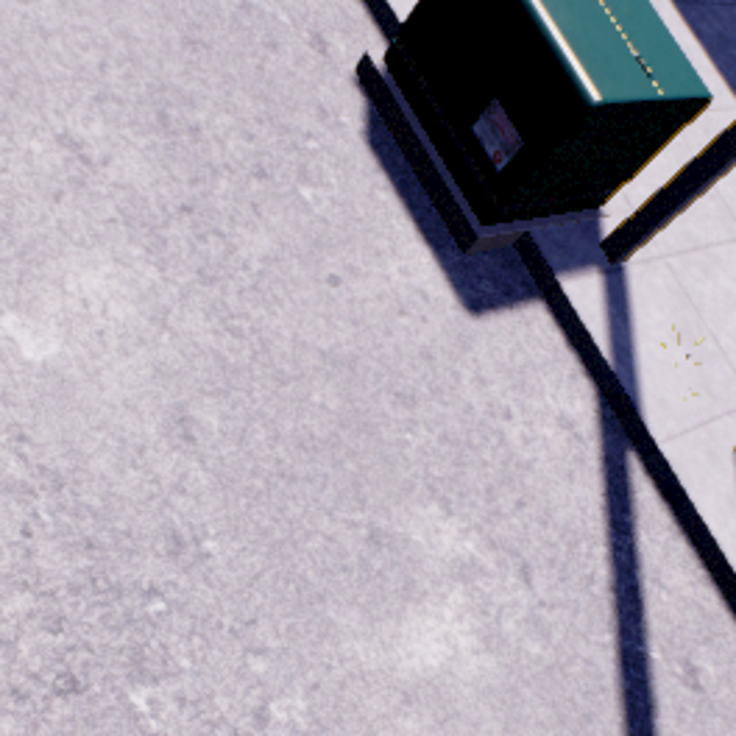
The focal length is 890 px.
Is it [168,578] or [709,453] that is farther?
[709,453]

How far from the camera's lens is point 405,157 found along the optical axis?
21.1 feet

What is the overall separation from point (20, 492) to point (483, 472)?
2637 mm

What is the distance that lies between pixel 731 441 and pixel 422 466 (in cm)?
257

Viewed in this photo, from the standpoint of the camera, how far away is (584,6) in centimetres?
599

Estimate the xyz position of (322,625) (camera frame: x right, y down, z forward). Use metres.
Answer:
(-0.22, 1.23, 4.08)

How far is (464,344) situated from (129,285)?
6.95 feet

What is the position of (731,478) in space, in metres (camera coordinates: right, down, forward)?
(2.37, 0.79, 6.18)

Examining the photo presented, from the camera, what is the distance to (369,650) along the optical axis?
414cm

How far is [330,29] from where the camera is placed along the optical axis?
674 cm

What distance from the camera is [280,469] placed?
446 centimetres

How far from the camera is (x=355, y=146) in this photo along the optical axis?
6.20 metres

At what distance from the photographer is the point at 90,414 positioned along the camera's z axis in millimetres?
4069

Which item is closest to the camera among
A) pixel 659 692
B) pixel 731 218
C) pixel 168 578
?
pixel 168 578

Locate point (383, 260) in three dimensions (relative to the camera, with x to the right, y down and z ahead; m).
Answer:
(0.06, -0.59, 5.74)

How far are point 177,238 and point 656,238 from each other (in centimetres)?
389

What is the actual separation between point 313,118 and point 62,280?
2317mm

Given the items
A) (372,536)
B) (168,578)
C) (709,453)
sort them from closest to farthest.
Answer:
(168,578), (372,536), (709,453)

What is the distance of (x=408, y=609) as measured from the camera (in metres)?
4.40

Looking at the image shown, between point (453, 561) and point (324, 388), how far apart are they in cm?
116

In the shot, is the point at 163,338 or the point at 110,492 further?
the point at 163,338

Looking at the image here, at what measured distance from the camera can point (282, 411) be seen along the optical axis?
4.68 metres

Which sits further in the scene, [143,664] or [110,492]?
[110,492]
